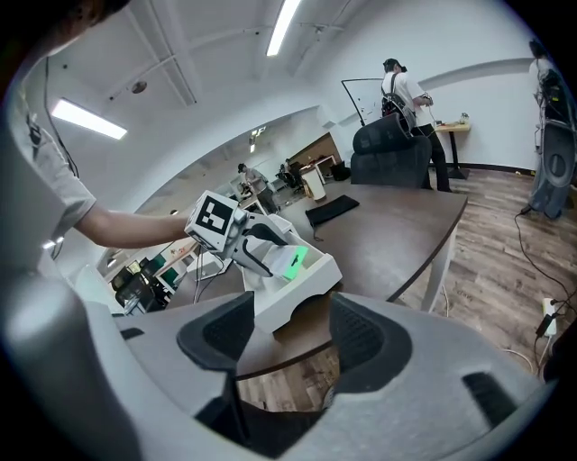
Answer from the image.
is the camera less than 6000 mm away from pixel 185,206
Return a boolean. True
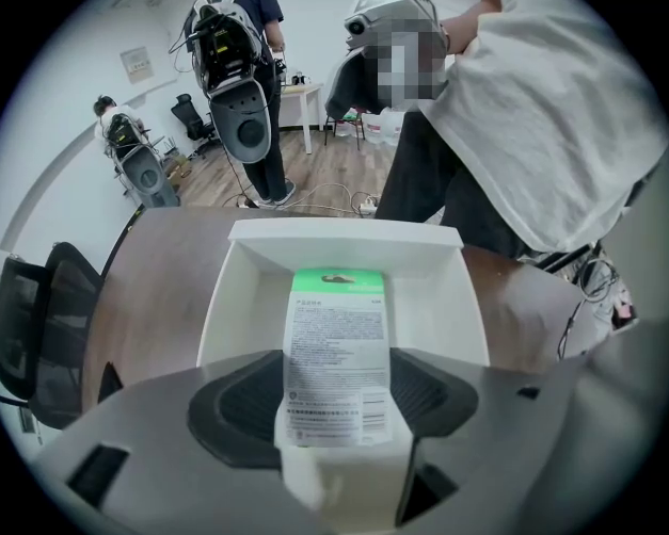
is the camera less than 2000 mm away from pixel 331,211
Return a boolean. True
